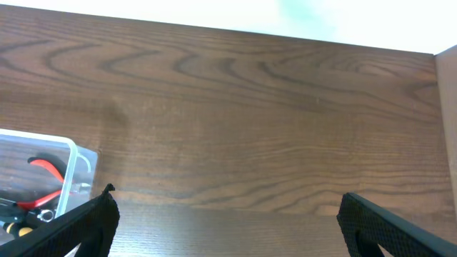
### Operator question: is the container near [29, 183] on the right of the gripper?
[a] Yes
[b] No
[b] No

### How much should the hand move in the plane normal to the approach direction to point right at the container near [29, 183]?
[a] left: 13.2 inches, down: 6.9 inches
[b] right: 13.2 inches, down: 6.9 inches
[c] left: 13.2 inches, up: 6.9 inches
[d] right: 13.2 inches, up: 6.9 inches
[a] left: 13.2 inches, down: 6.9 inches

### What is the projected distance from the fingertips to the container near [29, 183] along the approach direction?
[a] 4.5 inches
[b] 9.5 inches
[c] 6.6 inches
[b] 9.5 inches

